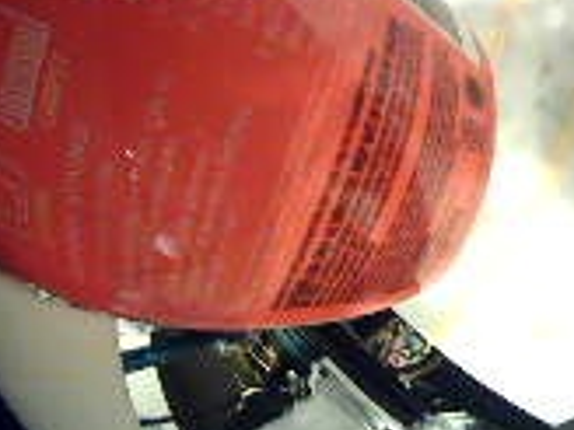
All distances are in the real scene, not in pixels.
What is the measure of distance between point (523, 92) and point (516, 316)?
6.32 inches

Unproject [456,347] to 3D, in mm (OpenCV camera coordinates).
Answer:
(136, 133, 204)

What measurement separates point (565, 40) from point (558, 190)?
0.09 m

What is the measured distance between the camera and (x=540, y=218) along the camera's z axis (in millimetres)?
108

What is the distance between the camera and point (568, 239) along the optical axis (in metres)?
0.10

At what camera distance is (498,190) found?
0.416ft

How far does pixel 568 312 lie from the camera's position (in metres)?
0.11

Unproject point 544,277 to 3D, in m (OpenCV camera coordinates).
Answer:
(0.152, 0.055, 0.117)

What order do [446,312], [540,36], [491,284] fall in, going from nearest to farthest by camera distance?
[540,36]
[491,284]
[446,312]

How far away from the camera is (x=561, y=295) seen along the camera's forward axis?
0.359ft

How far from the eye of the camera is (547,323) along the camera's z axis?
12.3 cm

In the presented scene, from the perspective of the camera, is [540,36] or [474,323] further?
[474,323]

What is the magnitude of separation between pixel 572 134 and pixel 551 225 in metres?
0.06

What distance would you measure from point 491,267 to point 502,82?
0.13 metres

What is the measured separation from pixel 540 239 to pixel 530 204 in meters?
0.03

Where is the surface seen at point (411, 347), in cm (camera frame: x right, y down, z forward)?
(34.0, 44.2, 76.2)

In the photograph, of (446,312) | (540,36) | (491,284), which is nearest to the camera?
(540,36)

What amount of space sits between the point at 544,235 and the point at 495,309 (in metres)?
0.07

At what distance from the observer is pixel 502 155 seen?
11.7 cm

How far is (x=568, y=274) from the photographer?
10.2 centimetres

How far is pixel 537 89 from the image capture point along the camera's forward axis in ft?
0.28

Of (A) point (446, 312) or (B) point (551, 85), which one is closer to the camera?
(B) point (551, 85)
